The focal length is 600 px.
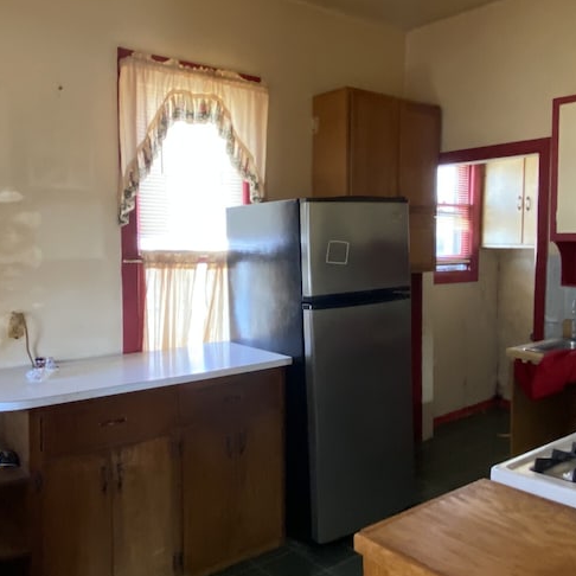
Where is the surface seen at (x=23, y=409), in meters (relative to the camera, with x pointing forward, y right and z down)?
(2.12, -0.91, 0.42)

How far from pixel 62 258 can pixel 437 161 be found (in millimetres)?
2360

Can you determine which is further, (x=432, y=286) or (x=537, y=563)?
(x=432, y=286)

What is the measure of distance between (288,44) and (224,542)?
8.54 feet

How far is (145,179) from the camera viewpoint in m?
2.89

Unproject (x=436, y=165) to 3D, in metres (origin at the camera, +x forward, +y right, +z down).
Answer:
(3.80, 0.95, -0.78)

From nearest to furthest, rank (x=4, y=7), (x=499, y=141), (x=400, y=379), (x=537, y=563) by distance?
(x=537, y=563), (x=4, y=7), (x=400, y=379), (x=499, y=141)

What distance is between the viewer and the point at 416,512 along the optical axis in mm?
1212

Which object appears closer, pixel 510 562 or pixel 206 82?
pixel 510 562

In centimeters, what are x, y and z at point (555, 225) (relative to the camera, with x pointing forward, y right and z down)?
(305, 137, -32)

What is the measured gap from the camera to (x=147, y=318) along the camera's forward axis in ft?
9.65

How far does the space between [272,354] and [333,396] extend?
34cm

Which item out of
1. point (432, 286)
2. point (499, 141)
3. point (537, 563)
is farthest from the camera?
point (432, 286)

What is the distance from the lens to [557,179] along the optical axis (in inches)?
119

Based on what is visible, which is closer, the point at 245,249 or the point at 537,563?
the point at 537,563

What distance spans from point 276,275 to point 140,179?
79 cm

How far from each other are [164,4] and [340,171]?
1.25 metres

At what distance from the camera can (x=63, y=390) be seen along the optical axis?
7.18ft

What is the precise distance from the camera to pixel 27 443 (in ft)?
7.05

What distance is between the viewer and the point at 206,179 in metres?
3.07

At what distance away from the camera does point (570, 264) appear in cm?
322

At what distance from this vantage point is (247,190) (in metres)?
3.25

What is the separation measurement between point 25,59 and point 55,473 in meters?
1.69
